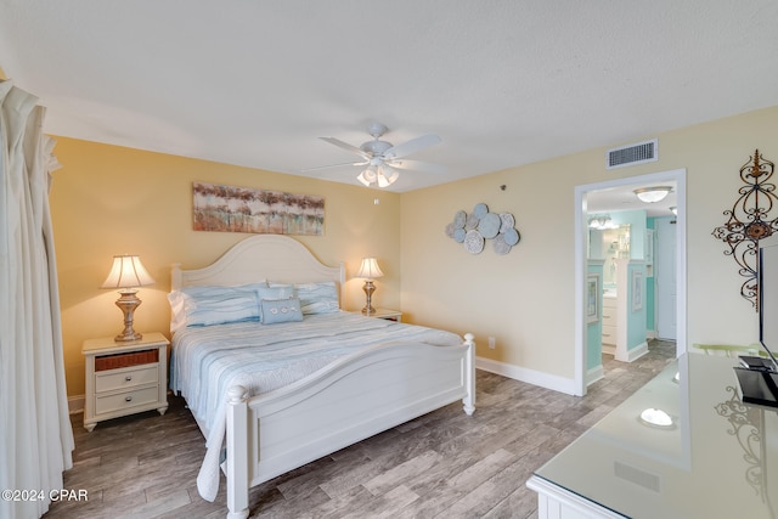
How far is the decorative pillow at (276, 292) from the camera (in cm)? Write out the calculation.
Opposite edges: (256, 292), (295, 292)
Physical size ≈ 40.5 cm
Size in pixels = 295 - 256 = 39 px
Focal length ≈ 340 px
Depth = focal length × physical size / size in pixels = 340 × 40.5 / 39 = 353.1 cm
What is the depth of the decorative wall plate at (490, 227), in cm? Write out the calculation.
Opposite edges: (489, 212), (489, 239)
Physical size ≈ 32.4 cm
Size in pixels = 239 - 212 = 27 px
Depth = focal length × physical size / size in pixels = 340 × 32.4 / 27 = 408.0 cm
